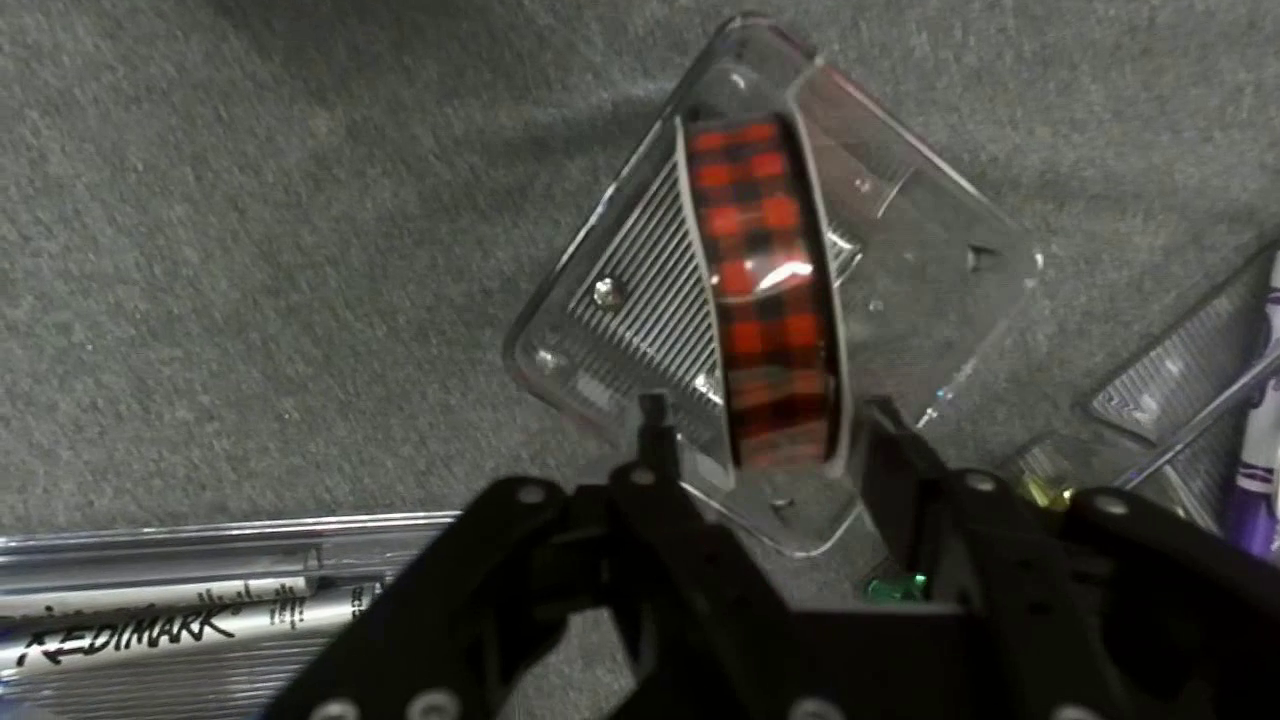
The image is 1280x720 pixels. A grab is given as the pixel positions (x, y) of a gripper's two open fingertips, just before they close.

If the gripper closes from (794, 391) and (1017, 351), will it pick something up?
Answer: No

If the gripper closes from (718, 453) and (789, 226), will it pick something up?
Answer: No

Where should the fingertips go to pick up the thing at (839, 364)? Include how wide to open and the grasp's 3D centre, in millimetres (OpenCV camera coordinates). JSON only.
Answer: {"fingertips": [[643, 315], [844, 284]], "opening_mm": 50, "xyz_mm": [25, -15, 177]}

